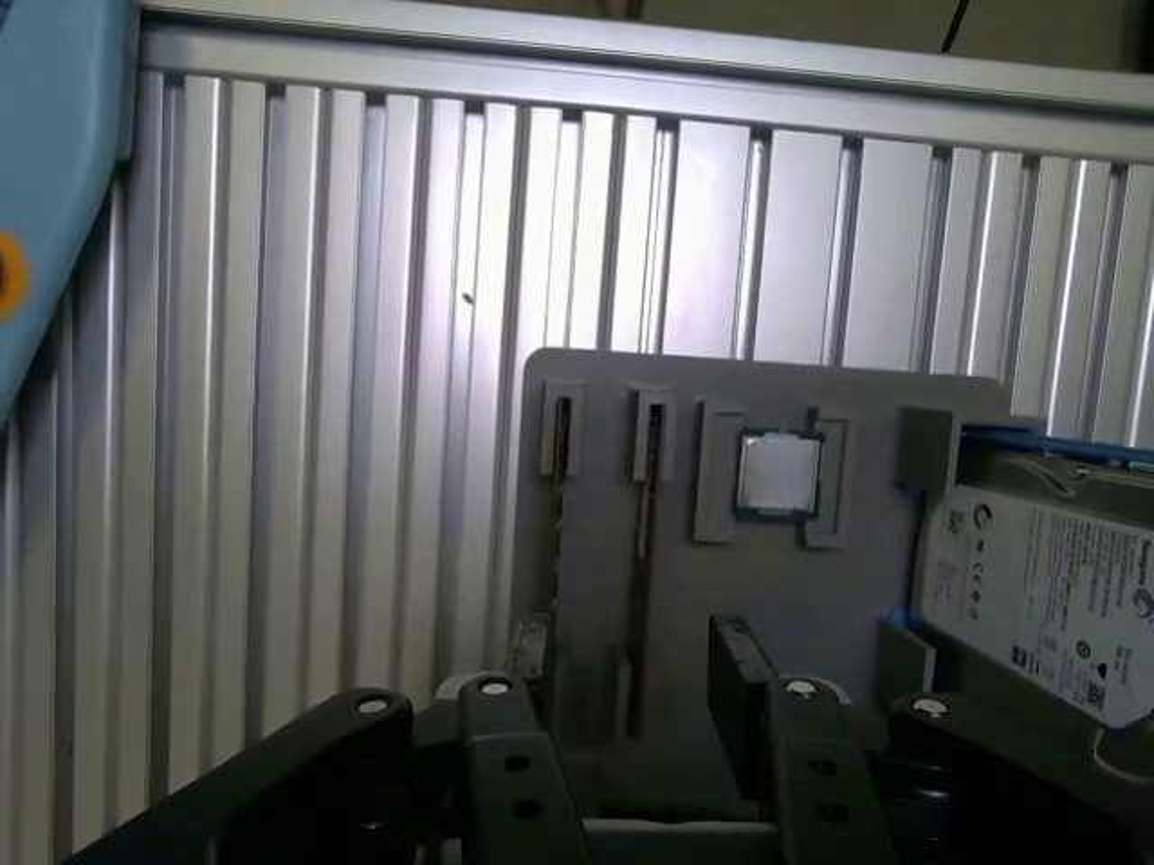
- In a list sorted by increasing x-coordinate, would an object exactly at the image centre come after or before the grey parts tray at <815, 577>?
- before
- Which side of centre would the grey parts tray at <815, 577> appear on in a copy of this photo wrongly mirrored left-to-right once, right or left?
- left
